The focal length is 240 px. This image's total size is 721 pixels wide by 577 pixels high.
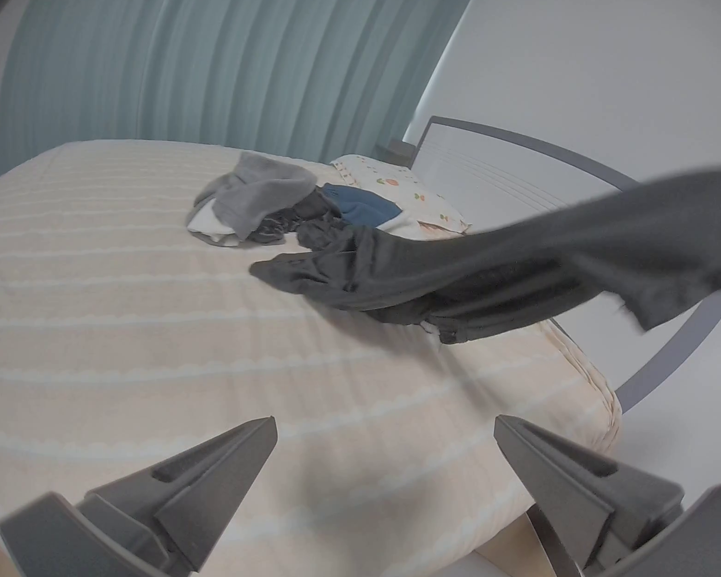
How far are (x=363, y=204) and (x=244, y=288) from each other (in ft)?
1.077

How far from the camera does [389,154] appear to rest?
1.421 metres

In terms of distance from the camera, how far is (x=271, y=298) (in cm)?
33.2

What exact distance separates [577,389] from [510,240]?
46.6cm

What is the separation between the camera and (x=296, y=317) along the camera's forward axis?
0.318 m

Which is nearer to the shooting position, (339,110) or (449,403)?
(449,403)

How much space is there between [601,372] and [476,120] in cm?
107.8

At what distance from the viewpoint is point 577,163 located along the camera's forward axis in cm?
47.7

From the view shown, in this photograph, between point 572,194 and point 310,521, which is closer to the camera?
point 310,521

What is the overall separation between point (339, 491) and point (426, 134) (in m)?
1.510

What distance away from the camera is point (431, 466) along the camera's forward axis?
19.9 cm

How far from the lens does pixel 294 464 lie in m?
0.175

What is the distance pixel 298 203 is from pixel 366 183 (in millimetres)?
422

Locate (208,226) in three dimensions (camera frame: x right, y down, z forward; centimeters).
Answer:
(-25.9, -10.7, 36.9)

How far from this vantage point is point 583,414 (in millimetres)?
303

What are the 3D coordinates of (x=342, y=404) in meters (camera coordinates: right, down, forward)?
(-0.020, 0.122, 0.237)

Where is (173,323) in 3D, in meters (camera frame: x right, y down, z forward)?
(-0.223, 0.038, 0.245)

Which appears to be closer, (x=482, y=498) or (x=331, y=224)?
(x=482, y=498)

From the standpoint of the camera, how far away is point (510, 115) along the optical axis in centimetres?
70.6

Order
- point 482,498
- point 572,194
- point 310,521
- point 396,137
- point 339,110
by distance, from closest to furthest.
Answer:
point 310,521, point 482,498, point 572,194, point 339,110, point 396,137

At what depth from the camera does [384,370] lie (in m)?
0.290

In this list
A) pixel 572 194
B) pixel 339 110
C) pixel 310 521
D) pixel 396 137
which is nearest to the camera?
pixel 310 521

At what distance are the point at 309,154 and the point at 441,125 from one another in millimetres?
830
